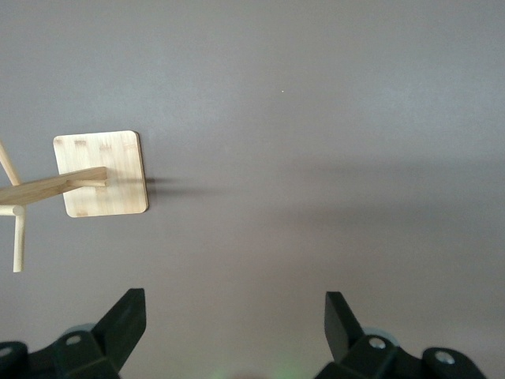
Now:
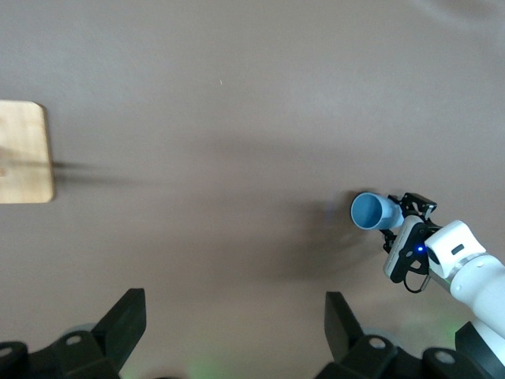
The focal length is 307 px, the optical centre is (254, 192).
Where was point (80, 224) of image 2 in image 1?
[169, 231]
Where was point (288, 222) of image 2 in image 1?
[365, 223]
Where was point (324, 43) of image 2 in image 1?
[385, 34]
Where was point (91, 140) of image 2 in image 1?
[174, 156]
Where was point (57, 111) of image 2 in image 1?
[147, 135]
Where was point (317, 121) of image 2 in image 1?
[386, 114]
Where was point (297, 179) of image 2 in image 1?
[370, 177]
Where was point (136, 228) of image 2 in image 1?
[216, 233]
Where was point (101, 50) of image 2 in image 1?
[178, 79]
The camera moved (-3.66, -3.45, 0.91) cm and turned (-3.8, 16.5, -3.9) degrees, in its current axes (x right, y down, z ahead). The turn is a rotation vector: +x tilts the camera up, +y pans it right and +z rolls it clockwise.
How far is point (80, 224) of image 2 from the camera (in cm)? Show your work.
In image 1: (169, 231)
Lens distortion: small
Without the rotation = (169, 231) rotated by (3.8, -16.5, 3.9) degrees = (61, 204)
Shift in y = 204 - 224 = -20 px
Pixels from centre = 204 - 192 = 12 px
Depth = (focal length · move down - pixels from centre · move ahead) / shift = (307 · (-3.45) - 12 · 0.91) / (-20) = (-1059.15 - 10.92) / (-20) = -1070.07 / (-20) = 53.5 cm
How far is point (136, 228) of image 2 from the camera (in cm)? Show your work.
In image 1: (216, 233)
Lens distortion: small
Without the rotation = (216, 233) rotated by (3.8, -16.5, 3.9) degrees = (118, 209)
Shift in y = 209 - 228 = -19 px
Pixels from centre = 209 - 192 = 17 px
Depth = (focal length · move down - pixels from centre · move ahead) / shift = (307 · (-3.45) - 17 · 0.91) / (-19) = (-1059.15 - 15.47) / (-19) = -1074.62 / (-19) = 56.6 cm
